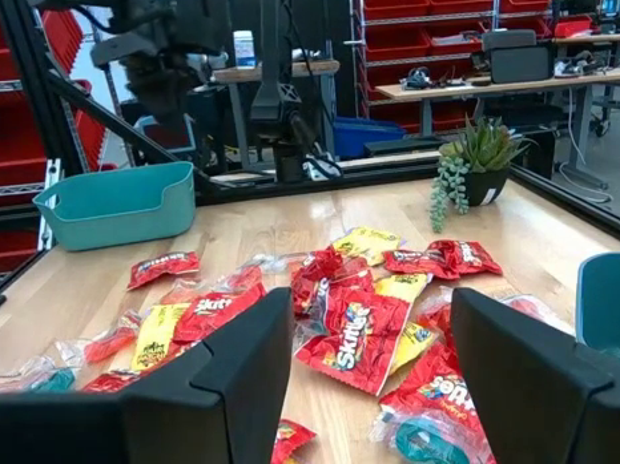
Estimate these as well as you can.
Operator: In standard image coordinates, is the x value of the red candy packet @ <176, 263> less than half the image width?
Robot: Yes.
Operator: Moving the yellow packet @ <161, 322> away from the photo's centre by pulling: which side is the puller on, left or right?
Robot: Left.
